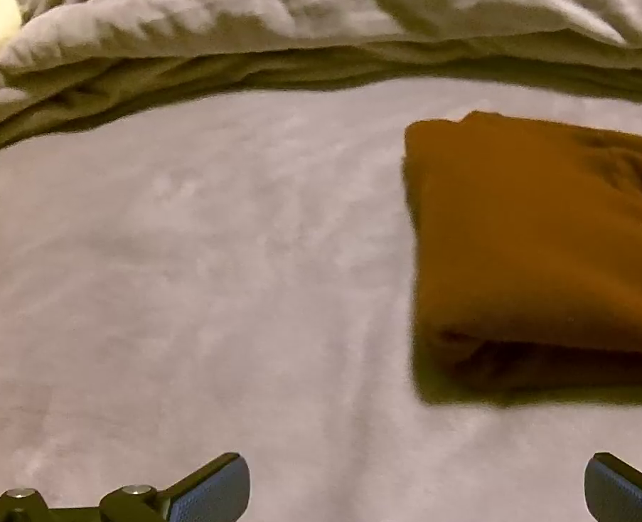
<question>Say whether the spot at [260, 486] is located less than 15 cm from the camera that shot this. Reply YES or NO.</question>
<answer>NO</answer>
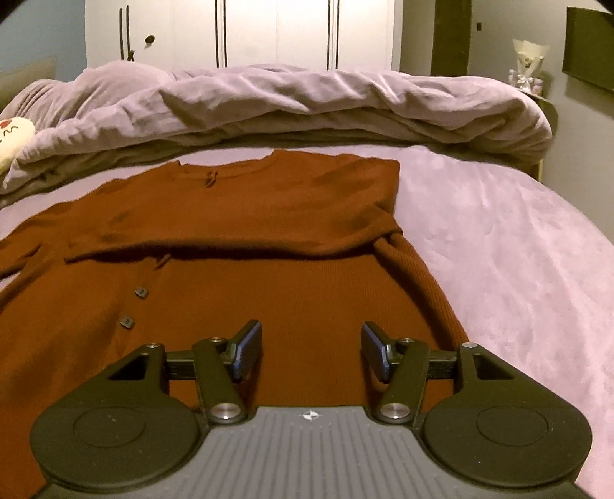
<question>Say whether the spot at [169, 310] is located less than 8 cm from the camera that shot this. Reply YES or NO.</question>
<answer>NO</answer>
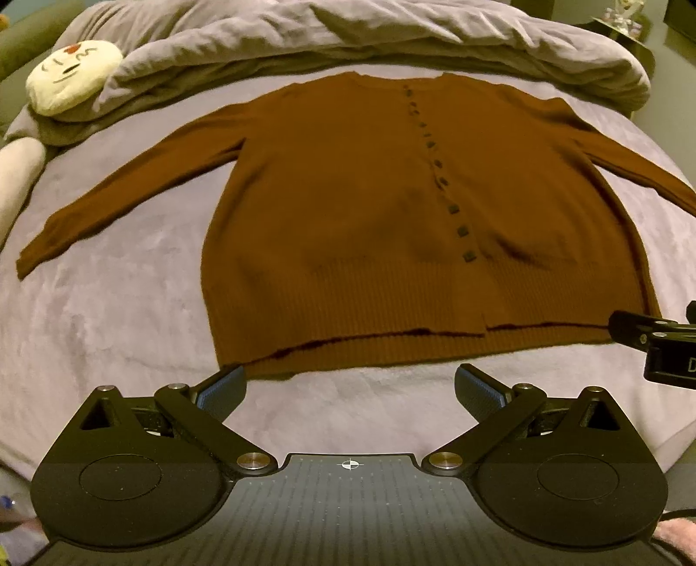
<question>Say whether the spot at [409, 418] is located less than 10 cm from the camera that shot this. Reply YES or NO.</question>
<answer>NO</answer>
